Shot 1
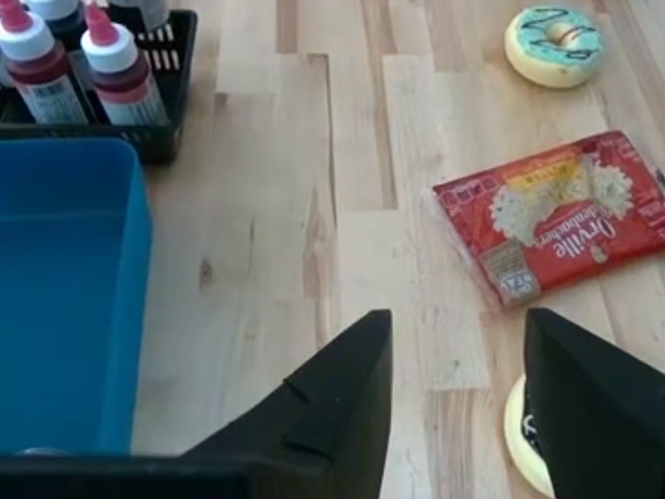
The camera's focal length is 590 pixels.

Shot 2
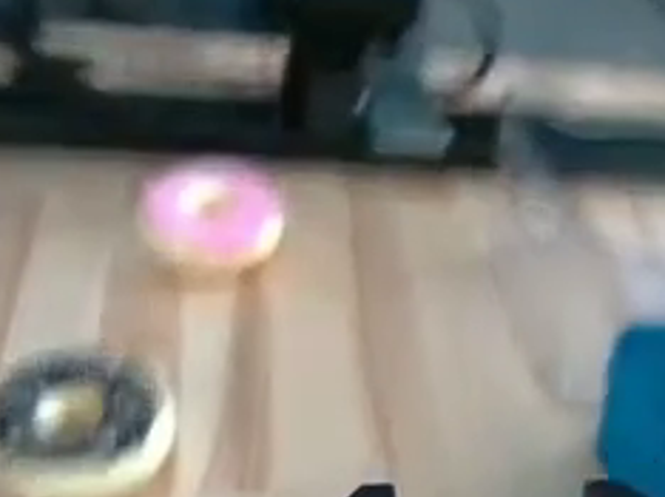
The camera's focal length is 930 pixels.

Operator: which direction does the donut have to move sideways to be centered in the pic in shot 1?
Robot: left
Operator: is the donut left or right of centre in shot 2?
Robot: left
